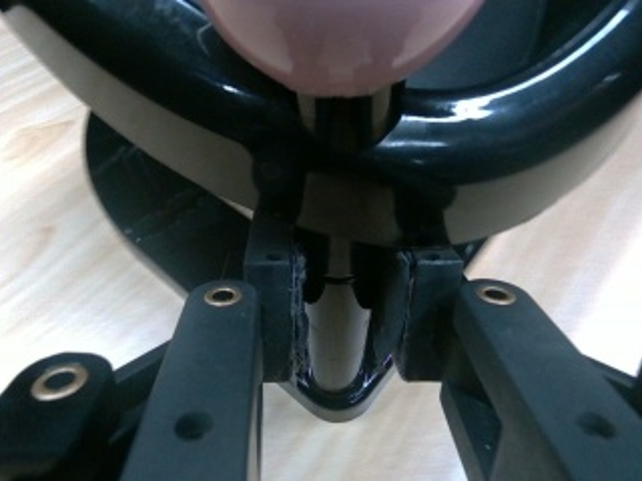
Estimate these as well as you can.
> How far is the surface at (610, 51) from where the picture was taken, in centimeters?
7.0 cm
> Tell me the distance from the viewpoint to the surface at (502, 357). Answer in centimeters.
6.1 cm
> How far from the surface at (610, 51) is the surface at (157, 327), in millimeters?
152 mm
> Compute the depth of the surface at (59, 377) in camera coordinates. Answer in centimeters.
6.0 cm
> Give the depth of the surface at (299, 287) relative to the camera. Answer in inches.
3.4 in
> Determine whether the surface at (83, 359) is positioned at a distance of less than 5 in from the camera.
Yes
